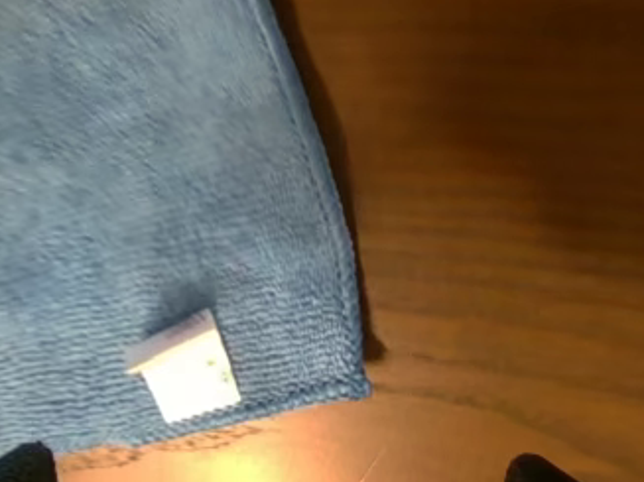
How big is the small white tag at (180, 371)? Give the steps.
Physical size ≈ 2.2 cm
Opposite edges: (165, 331), (197, 414)
Apparent size = √((197 - 165)² + (414 - 331)²) = 89 px
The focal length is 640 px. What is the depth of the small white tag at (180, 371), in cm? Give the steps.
Distance from the camera = focal length · physical size / apparent size = 640 · 2.2 / 89 = 15.8 cm
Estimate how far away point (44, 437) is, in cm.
17.0
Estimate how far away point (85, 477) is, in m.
0.171
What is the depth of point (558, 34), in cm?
12.4
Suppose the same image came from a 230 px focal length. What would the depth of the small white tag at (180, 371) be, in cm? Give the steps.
Distance from the camera = focal length · physical size / apparent size = 230 · 2.2 / 89 = 5.7 cm
